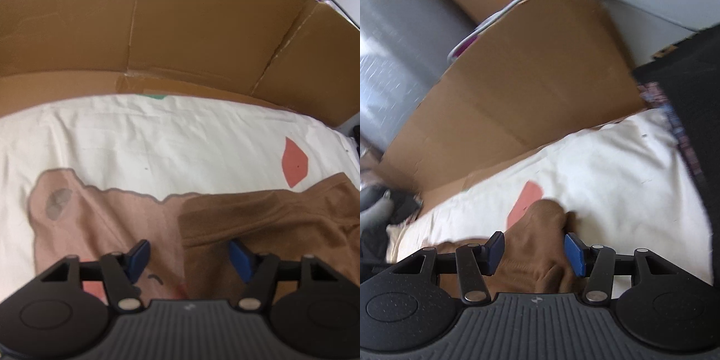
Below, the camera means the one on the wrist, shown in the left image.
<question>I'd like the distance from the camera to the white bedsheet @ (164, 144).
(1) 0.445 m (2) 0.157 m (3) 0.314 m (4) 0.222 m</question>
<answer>(4) 0.222 m</answer>
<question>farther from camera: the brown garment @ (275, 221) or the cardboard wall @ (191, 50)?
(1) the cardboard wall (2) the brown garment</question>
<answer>(1) the cardboard wall</answer>
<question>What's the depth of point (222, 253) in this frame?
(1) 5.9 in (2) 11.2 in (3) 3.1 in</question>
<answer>(1) 5.9 in</answer>
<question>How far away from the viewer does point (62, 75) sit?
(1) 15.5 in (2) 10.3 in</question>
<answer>(2) 10.3 in</answer>
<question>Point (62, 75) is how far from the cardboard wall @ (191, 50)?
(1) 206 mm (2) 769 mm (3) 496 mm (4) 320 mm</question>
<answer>(1) 206 mm</answer>
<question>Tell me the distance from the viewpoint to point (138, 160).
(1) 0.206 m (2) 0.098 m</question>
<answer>(1) 0.206 m</answer>
